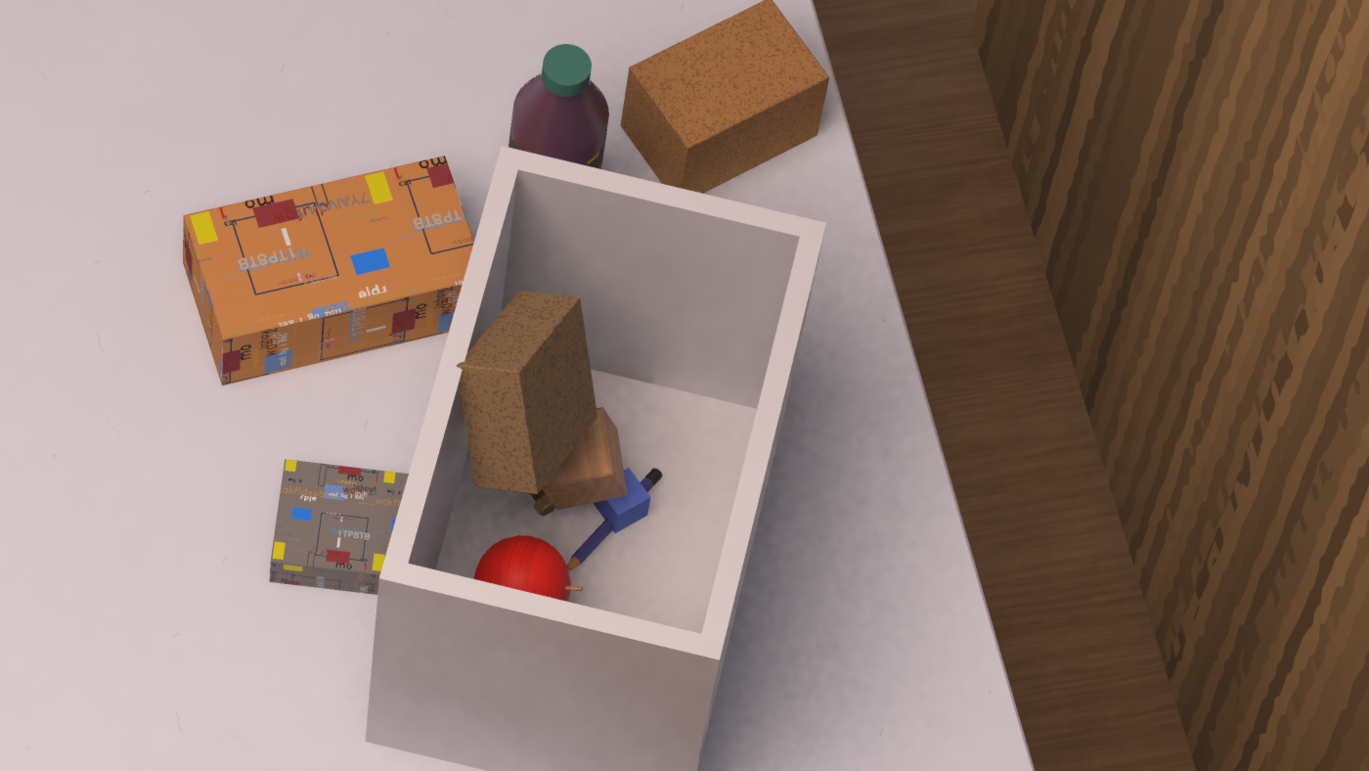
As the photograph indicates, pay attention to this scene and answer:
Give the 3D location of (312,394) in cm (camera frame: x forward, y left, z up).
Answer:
(338.4, 23.4, -0.6)

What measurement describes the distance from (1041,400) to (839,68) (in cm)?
35.0

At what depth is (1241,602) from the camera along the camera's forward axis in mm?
4052

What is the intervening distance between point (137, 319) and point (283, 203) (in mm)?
120

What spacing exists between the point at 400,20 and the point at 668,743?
1.942 feet

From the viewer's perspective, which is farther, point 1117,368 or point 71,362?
point 1117,368

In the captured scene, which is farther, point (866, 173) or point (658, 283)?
point (866, 173)

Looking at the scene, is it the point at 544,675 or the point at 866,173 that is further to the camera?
the point at 866,173

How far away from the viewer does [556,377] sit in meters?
3.19

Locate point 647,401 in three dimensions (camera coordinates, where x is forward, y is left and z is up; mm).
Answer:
(3400, 23, -10)

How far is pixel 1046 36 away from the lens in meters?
4.33

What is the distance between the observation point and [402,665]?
3.17 meters

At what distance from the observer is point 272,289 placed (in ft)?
10.99

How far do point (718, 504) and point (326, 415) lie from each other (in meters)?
0.25

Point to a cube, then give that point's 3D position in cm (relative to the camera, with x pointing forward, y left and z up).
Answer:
(590, 468), at (329.6, 5.8, -5.1)

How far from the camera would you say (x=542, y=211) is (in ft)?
10.68

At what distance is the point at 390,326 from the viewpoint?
3.38 m

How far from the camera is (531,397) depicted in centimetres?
315.6
